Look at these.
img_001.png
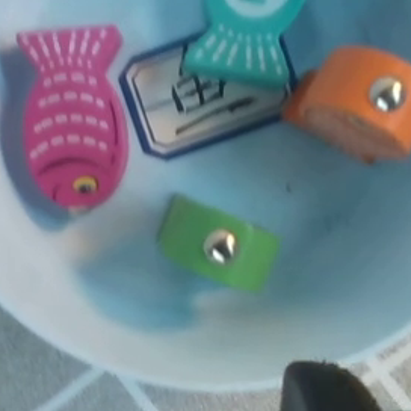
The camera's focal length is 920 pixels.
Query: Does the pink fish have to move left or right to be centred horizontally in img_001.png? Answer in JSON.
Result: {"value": "right"}
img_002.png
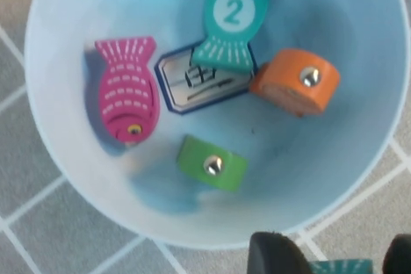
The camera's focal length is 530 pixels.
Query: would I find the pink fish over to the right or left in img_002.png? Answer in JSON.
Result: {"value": "left"}
